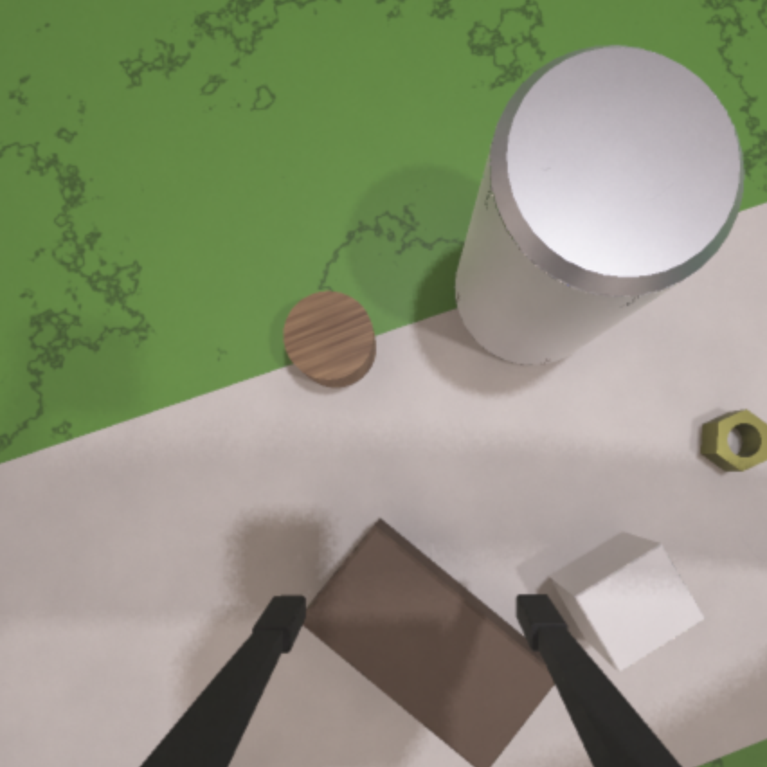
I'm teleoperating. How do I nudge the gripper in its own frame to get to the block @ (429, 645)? 0.7 cm right; 3.5 cm down; 4.2 cm forward
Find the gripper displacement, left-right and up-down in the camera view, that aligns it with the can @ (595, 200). 5.1 cm right; 12.0 cm up
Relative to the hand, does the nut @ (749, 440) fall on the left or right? right
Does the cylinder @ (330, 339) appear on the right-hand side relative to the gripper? no
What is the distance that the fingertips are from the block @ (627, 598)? 10.0 cm
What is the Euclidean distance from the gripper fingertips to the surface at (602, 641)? 9.4 cm
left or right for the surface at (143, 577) left
